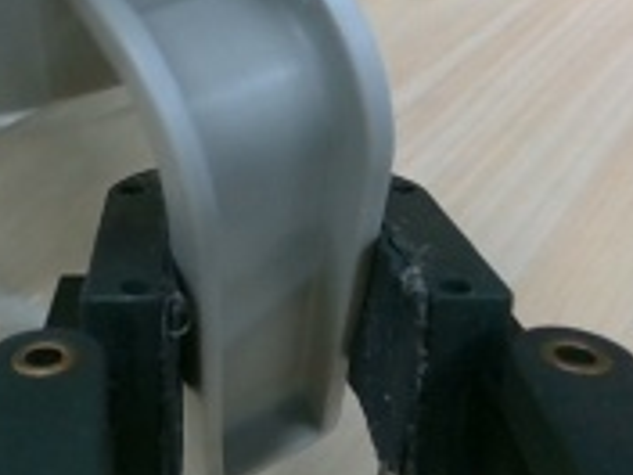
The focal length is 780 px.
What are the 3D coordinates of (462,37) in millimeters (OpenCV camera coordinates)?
(38, -54, 213)

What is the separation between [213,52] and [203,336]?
0.029 meters

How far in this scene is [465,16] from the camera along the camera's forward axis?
0.219 meters

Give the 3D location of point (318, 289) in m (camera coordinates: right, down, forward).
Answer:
(0.000, 0.006, 0.086)

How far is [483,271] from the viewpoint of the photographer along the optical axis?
0.081 m

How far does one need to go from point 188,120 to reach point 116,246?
2.1cm

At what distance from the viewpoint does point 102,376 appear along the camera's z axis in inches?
2.60

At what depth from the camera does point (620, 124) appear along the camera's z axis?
0.658ft

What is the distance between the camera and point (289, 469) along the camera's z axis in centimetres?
13.9

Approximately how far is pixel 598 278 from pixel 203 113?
0.408ft

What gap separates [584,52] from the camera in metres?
0.215

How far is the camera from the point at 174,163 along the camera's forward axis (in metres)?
0.067

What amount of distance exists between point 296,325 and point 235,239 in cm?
1.6

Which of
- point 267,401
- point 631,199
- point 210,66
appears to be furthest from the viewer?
point 631,199

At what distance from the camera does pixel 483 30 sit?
0.710ft

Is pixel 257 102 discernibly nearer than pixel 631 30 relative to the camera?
Yes

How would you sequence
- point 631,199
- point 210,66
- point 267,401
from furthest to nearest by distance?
point 631,199 > point 267,401 > point 210,66

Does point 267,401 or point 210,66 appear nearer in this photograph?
point 210,66

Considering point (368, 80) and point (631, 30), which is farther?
point (631, 30)

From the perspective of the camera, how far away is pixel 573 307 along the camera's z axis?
0.167 m

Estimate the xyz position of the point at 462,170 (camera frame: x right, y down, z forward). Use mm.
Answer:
(32, -16, 185)

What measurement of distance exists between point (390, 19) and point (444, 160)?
0.168 ft

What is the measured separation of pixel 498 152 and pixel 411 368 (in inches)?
4.74
